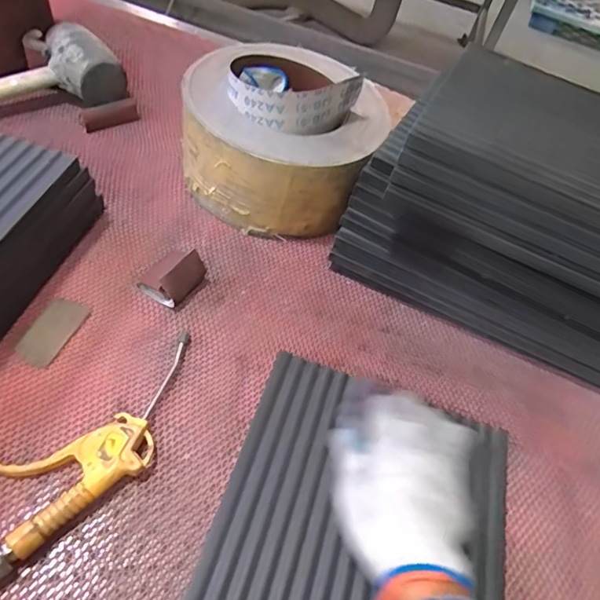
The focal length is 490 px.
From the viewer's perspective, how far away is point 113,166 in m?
0.639

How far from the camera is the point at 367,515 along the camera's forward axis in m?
0.355

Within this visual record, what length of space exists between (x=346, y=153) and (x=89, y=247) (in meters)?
0.308

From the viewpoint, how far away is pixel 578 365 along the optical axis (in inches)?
21.85

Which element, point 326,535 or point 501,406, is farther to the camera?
point 501,406

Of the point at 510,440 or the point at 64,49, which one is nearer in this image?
the point at 510,440

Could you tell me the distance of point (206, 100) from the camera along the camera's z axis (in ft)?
1.837

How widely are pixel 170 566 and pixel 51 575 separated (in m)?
0.086

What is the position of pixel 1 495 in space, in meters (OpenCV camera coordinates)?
(-0.237, 0.156, 0.388)

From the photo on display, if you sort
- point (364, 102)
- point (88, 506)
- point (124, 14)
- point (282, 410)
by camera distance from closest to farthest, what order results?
point (88, 506), point (282, 410), point (364, 102), point (124, 14)

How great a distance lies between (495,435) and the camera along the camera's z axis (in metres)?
0.473

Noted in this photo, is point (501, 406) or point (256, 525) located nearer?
point (256, 525)

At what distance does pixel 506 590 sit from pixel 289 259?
39.1 centimetres

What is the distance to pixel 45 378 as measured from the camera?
446 millimetres

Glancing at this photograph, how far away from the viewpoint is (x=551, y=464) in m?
0.485

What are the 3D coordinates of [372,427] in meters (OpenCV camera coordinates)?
(0.062, 0.109, 0.416)

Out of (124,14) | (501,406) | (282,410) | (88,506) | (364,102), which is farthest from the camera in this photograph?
(124,14)

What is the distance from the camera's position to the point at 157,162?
65.7 cm

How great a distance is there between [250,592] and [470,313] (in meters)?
0.374

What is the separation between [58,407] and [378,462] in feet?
0.928

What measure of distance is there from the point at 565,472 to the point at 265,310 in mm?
344

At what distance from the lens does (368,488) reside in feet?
1.206

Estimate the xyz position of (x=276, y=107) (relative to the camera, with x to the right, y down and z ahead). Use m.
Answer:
(-0.025, -0.208, 0.529)
